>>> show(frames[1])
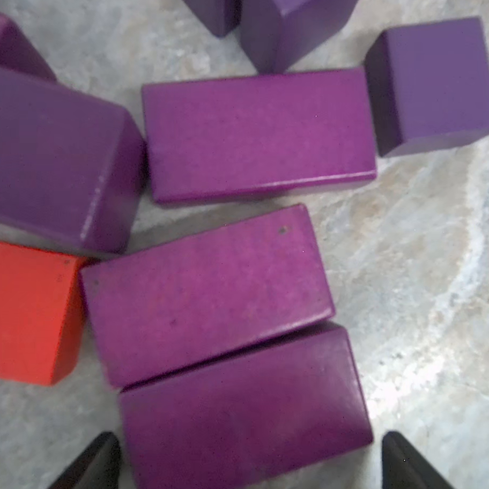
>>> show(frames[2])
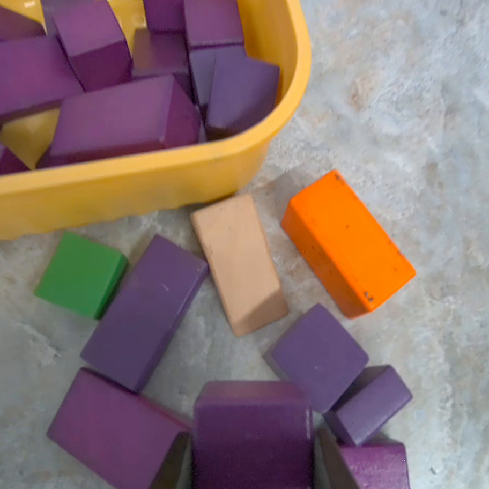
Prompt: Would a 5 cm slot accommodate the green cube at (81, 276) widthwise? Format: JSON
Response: {"value": true}

